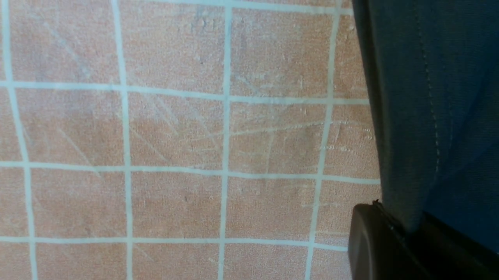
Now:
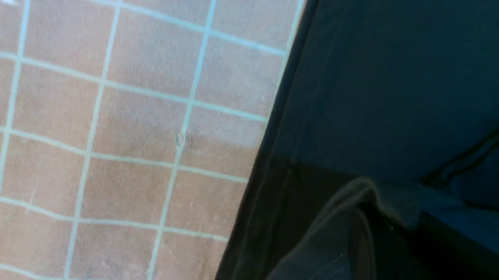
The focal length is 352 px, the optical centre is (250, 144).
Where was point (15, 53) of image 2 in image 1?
out of view
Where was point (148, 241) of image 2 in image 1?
out of view
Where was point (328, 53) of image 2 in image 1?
out of view
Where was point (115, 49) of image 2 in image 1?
out of view
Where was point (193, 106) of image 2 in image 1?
out of view
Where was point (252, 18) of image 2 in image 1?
out of view
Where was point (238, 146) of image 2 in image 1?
out of view
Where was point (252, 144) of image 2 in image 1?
out of view
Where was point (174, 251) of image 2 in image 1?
out of view
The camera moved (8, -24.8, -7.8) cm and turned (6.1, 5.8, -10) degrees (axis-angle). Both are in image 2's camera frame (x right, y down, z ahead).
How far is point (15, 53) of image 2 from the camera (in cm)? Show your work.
Match in image 1: out of view, so can't triangulate
Estimated depth ≈ 18.7 cm
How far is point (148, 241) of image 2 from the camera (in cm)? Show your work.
Match in image 1: out of view, so can't triangulate
Estimated depth ≈ 21.6 cm
